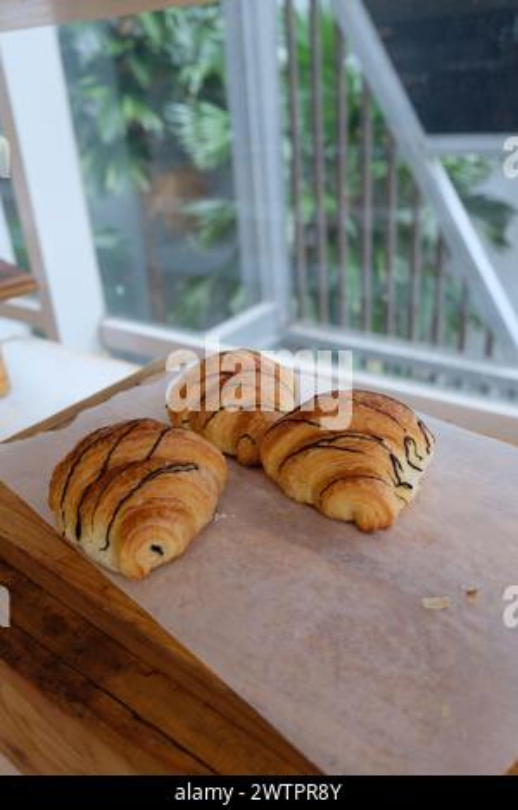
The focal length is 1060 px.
Width of the croissant seen at [137, 494] please. I need it in millimetres. Roughly is fine. Say it as you would aloud.
Eighty-six millimetres.

What's the distance to the croissant seen at [137, 494] from the camera position? I need it in millimetres. Roughly is fine. Say it as you would aloud.
Six hundred nine millimetres.

